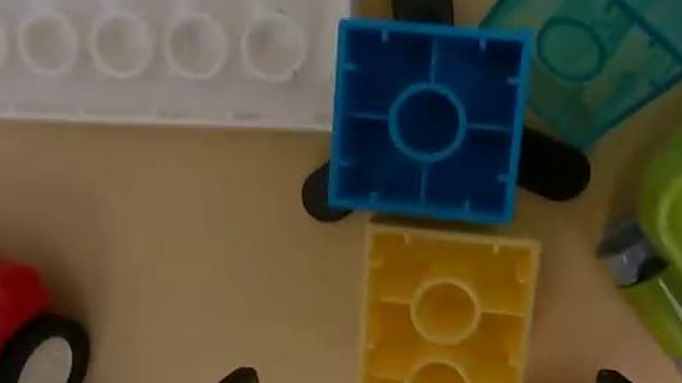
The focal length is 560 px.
With respect to the blue block @ column 429, row 97, what is the relative position of the yellow block @ column 448, row 295 along the camera's left/right, up/down and forward/back axes? In millimetres, please.
Answer:
4 mm to the right / 37 mm down / 15 mm forward.
Would the blue block @ column 429, row 97 turn out narrow enough for fingers spreading to 20 mm? (yes/no)
Answer:
No.
